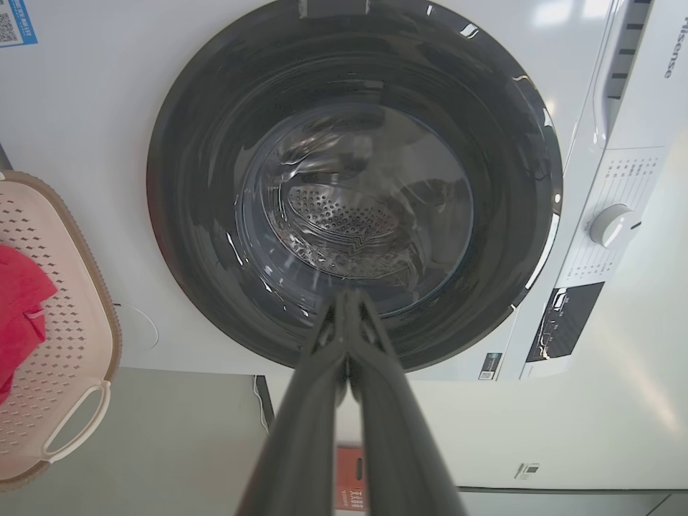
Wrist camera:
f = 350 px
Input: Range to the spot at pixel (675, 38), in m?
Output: around 0.316 m
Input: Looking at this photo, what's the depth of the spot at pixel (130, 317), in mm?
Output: around 575 mm
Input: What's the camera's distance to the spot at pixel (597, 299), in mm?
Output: around 504 mm
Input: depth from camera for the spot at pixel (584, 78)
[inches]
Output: around 13.4 in
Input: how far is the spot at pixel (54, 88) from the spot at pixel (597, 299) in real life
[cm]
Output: around 76.2 cm
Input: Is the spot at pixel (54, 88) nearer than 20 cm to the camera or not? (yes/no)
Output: no
